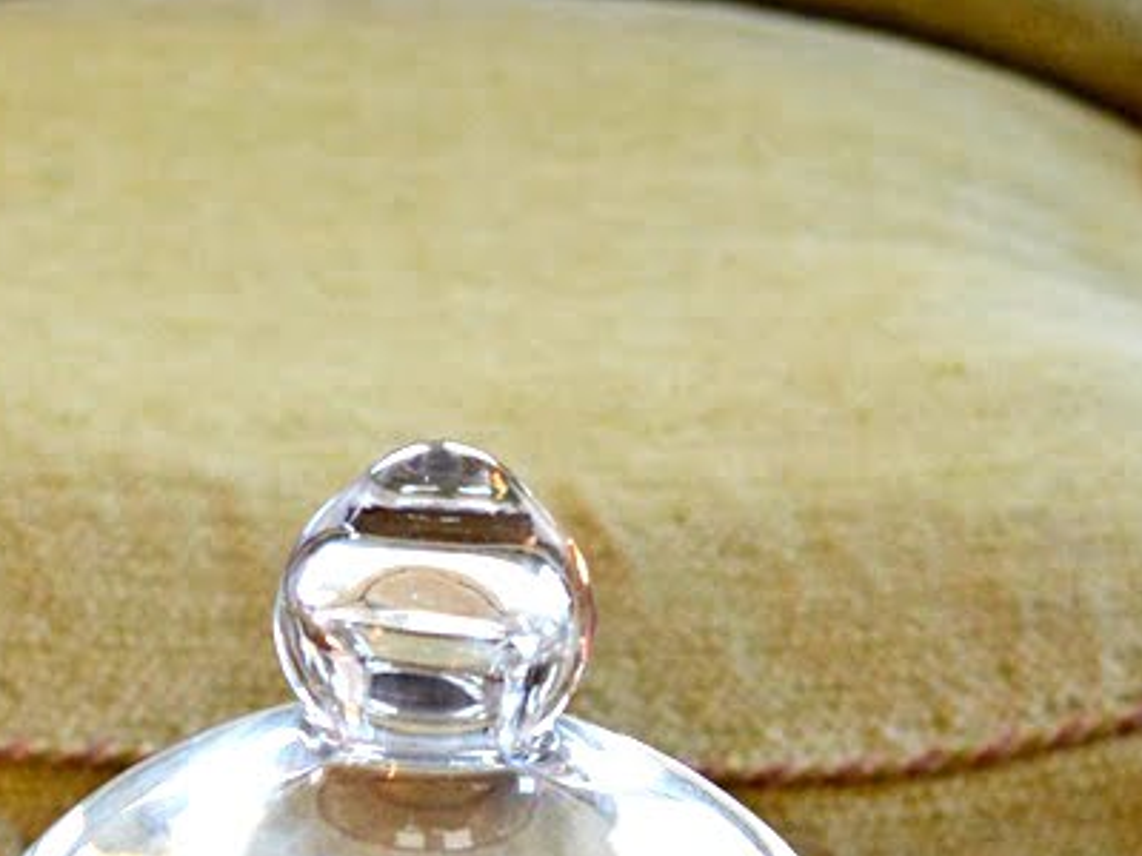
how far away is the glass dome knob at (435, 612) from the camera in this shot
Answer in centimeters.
100.4 cm.
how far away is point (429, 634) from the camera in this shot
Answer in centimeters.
100.6 cm.
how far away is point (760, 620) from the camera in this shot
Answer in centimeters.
137.4 cm.
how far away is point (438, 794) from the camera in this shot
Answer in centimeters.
102.9 cm.
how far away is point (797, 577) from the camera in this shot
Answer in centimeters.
138.3 cm.
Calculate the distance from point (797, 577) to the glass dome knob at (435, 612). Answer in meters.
Close to 0.395 m.
